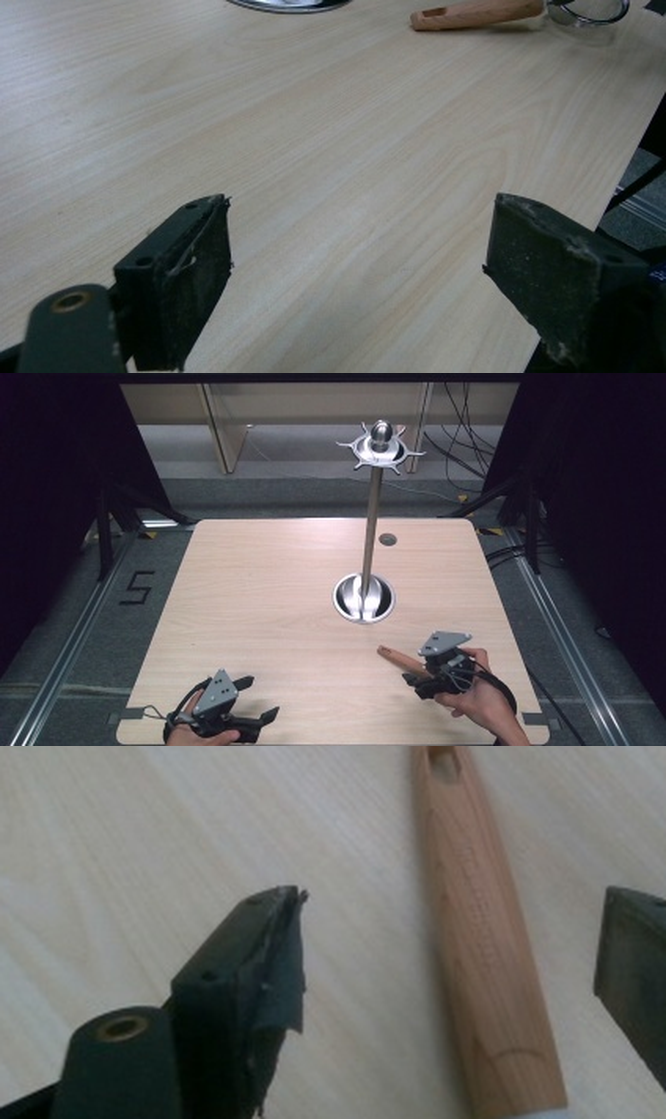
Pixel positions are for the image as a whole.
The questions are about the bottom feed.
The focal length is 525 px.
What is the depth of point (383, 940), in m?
0.155
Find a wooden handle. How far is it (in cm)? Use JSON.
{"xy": [482, 946], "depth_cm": 13.5}
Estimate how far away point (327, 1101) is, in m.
0.140
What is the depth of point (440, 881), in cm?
14.7
